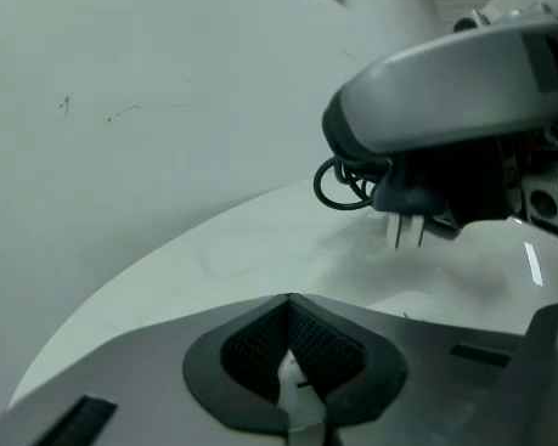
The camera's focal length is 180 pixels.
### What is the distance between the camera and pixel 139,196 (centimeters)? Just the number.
23.0

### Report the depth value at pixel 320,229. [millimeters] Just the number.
236

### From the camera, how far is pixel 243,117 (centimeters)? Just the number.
28.0

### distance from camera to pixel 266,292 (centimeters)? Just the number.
16.1

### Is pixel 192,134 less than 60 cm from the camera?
Yes

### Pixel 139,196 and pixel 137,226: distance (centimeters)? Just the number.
4.8

